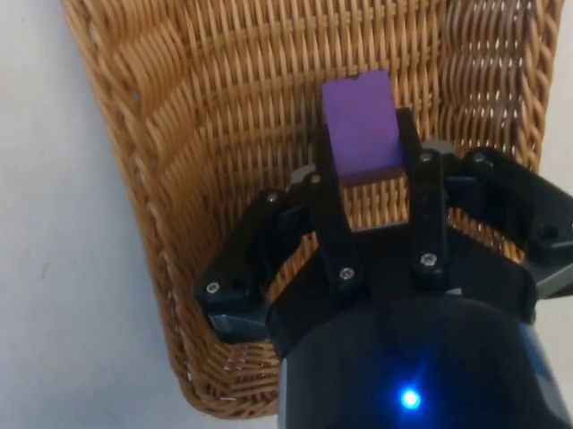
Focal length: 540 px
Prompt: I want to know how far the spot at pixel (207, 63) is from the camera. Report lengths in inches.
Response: 10.5 inches

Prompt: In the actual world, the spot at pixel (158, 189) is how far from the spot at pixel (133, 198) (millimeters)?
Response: 12 millimeters

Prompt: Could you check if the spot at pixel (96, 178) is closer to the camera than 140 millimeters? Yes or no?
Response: no

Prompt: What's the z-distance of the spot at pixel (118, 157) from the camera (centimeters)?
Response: 23.3 centimeters

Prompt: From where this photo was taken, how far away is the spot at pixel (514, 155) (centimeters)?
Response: 26.2 centimeters

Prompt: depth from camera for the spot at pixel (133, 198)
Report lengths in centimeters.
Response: 24.2 centimeters

